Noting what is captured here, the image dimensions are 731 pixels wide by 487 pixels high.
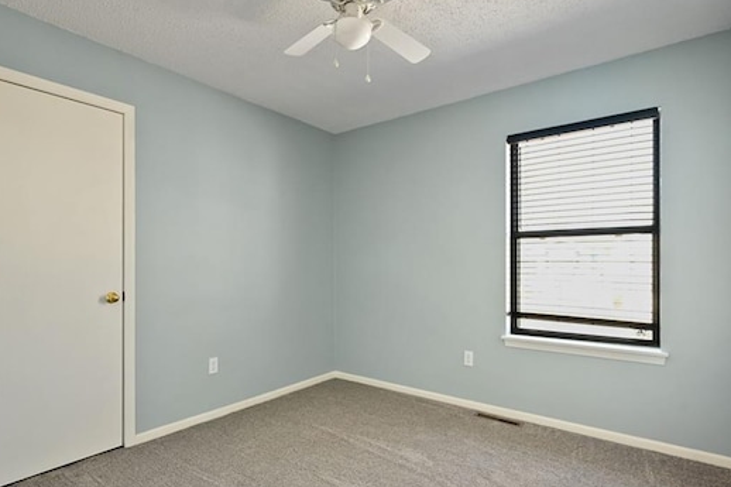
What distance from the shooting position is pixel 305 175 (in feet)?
13.8

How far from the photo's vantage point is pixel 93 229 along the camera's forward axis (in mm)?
2610

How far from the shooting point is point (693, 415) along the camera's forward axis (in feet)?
8.48

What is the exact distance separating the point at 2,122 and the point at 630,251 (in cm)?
387

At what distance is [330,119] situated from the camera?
4.10 metres

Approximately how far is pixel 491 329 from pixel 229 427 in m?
2.18

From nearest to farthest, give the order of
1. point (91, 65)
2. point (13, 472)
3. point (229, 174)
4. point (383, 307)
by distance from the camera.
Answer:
point (13, 472) < point (91, 65) < point (229, 174) < point (383, 307)

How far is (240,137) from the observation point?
3.58 metres

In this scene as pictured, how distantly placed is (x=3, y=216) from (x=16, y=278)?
13.4 inches

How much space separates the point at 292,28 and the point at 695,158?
8.41 feet

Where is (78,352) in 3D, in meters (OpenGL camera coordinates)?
(-1.76, -0.67, -2.51)

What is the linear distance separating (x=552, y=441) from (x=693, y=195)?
5.95 feet

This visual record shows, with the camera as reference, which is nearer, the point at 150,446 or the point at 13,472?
the point at 13,472

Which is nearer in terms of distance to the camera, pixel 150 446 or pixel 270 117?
pixel 150 446

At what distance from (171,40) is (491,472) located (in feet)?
10.7

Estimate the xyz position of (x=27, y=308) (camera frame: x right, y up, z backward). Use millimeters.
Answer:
(-1897, -366, -2305)

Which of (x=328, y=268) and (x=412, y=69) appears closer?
(x=412, y=69)

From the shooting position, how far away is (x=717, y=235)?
257cm

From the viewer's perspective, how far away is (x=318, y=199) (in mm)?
4352

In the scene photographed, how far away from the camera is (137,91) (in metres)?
2.88

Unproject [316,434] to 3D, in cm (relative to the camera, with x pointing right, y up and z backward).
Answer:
(-35, -137, -295)

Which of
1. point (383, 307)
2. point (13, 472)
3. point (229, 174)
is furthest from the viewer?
point (383, 307)

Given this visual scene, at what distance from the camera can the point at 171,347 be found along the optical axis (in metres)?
3.01
